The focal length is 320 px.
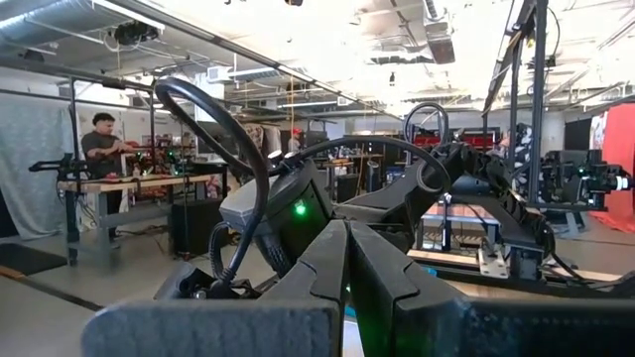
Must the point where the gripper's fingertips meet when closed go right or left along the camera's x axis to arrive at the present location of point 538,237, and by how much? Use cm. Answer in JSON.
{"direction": "right", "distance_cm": 39.9}

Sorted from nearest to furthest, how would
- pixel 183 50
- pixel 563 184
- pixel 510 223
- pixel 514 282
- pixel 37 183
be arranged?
pixel 510 223, pixel 514 282, pixel 563 184, pixel 37 183, pixel 183 50

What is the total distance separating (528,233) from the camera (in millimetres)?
597

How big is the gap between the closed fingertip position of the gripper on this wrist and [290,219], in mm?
121

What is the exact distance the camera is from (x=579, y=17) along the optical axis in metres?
3.78

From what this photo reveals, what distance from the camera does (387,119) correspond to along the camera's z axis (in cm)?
547.0

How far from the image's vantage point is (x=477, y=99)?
5151mm

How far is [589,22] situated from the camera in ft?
12.69

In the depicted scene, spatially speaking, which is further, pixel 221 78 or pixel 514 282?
pixel 221 78

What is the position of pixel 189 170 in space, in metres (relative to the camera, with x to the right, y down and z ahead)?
(-1.670, -0.141, 4.103)

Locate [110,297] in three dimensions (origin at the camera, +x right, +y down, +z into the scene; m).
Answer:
(-1.694, 0.940, 2.580)

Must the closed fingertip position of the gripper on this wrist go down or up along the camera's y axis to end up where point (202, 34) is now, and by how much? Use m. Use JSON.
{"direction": "up", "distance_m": 1.965}

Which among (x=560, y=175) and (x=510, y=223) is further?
(x=560, y=175)

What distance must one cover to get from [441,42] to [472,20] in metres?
0.43

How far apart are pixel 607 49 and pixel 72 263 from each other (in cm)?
691.5

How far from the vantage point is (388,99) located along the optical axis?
5.36m

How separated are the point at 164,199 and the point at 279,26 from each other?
9.043 feet

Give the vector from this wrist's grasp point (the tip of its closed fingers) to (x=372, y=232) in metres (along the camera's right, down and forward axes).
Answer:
(0.005, -0.004, -0.015)

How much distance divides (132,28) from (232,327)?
540.1 cm

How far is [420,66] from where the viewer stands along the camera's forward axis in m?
5.15

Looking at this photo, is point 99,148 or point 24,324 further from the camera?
point 99,148

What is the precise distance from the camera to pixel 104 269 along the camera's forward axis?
317.4 centimetres

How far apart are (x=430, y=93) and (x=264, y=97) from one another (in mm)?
2811

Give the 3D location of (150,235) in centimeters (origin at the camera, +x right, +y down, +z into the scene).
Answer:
(-222.3, 71.5, 419.9)

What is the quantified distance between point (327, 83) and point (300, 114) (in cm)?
72.2

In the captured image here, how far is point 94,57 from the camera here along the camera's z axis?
5.08m

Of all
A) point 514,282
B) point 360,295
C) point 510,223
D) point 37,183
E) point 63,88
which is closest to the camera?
point 360,295
